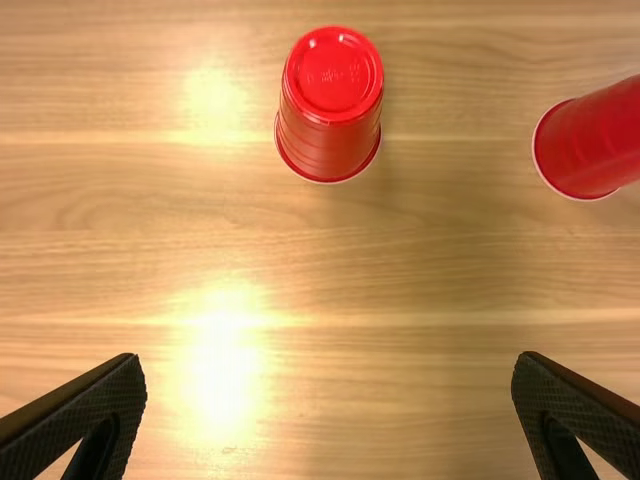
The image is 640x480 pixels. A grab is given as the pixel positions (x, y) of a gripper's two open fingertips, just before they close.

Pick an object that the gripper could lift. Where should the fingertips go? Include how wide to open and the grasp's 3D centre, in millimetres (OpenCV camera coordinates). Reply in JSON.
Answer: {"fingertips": [[269, 101], [391, 112]], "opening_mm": 83, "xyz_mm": [5, -89, 266]}

